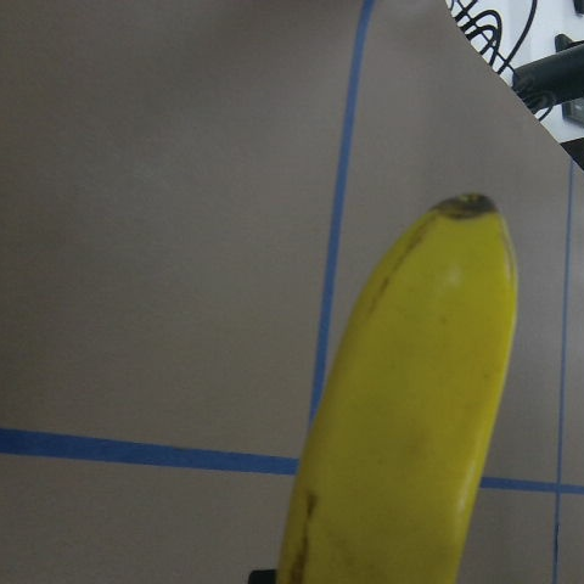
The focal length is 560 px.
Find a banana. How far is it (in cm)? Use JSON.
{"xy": [386, 486], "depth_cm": 11.2}
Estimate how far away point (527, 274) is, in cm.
59.2
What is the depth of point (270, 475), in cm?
33.0
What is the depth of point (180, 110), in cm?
29.8
